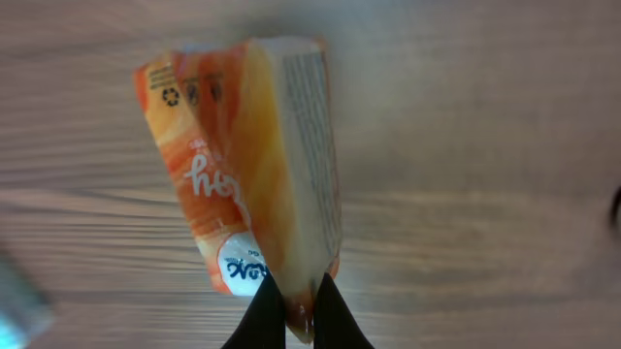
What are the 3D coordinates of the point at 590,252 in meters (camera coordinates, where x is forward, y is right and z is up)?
(0.209, 0.189, -0.053)

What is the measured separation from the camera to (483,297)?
21.8 cm

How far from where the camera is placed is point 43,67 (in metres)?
0.164

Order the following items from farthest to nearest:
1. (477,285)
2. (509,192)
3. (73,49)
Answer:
(477,285) > (509,192) > (73,49)

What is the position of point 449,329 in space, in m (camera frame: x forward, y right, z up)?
(0.226, 0.103, -0.113)

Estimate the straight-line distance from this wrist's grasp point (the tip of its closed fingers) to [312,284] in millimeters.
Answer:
16

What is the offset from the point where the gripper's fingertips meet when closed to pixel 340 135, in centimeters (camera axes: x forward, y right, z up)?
(8.5, 1.9, 5.6)

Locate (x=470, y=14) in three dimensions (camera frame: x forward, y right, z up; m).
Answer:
(0.162, 0.084, 0.083)

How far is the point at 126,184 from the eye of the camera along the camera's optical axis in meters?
0.186

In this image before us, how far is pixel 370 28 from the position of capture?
162 mm

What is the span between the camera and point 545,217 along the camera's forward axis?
0.655 feet

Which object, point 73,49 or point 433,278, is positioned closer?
point 73,49

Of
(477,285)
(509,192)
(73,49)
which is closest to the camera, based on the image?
(73,49)

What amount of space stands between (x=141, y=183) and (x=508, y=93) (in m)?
0.218

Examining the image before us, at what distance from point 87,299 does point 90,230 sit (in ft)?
0.176

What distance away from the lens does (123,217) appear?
192 millimetres

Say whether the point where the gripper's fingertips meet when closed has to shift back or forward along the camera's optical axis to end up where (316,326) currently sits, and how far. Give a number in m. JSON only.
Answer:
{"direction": "back", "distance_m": 0.026}

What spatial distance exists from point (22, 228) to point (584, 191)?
34.9cm

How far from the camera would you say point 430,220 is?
0.198 meters

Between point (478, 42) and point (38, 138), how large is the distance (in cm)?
24.8

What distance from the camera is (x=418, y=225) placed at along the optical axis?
7.82 inches

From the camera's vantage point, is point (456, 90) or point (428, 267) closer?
point (456, 90)

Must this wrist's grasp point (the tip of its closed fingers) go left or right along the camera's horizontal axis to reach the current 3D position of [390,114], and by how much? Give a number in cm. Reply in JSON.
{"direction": "right", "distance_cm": 4.7}

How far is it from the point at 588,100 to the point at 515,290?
13.0cm

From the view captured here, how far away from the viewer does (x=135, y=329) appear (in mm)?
219

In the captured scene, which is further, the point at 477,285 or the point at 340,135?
the point at 477,285

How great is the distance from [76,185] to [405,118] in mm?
196
